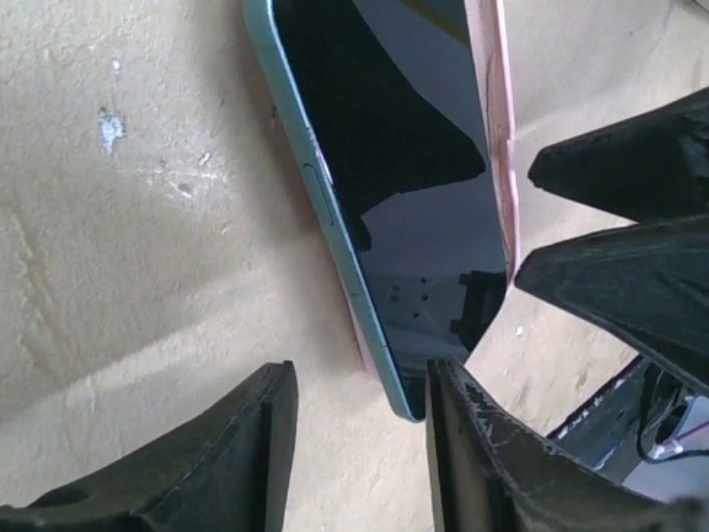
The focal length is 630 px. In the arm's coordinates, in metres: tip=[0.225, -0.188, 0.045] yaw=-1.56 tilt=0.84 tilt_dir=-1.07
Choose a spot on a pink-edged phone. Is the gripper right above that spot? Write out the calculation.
Pink-edged phone: pixel (375, 25)
Spot straight below the gripper: (263, 308)
Gap right in the picture ≈ 0.027 m
Gap up in the picture ≈ 0.074 m
Picture right, in the arm's axes = (cos(yaw), sin(yaw)) = (cos(-1.56), sin(-1.56)) = (0.011, -1.000)
Picture up, in the arm's axes = (-sin(yaw), cos(yaw)) = (1.000, 0.011)
Move = gap right * picture right + gap up * picture up = 0.027 * (0.011, -1.000) + 0.074 * (1.000, 0.011) = (0.074, -0.026) m
Goal = tip + move = (0.225, -0.188) + (0.074, -0.026) = (0.299, -0.214) m
Distance to move = sqrt(0.074^2 + (-0.026)^2) = 0.078 m
Lined up (within 0.02 m)? 0.078 >= 0.02, so no
